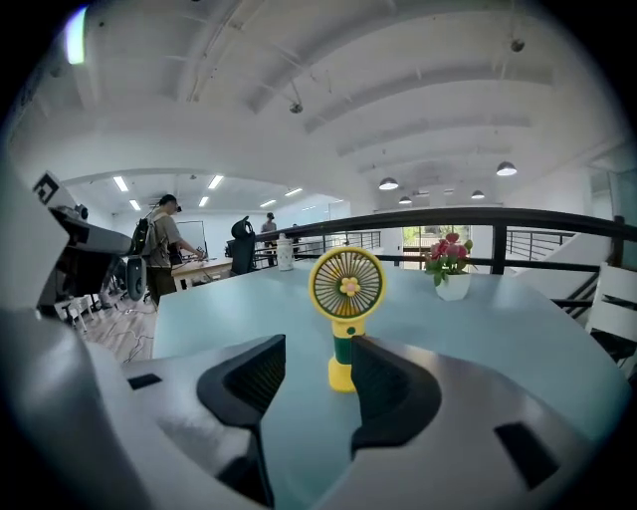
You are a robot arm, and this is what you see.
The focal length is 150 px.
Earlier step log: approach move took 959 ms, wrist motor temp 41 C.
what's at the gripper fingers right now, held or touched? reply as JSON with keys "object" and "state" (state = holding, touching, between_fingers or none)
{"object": "handheld fan", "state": "between_fingers"}
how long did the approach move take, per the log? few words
959 ms
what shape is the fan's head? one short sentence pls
The fan's head is round.
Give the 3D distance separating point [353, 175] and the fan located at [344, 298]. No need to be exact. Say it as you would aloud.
five hundred eighty-seven centimetres
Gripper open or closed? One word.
Open
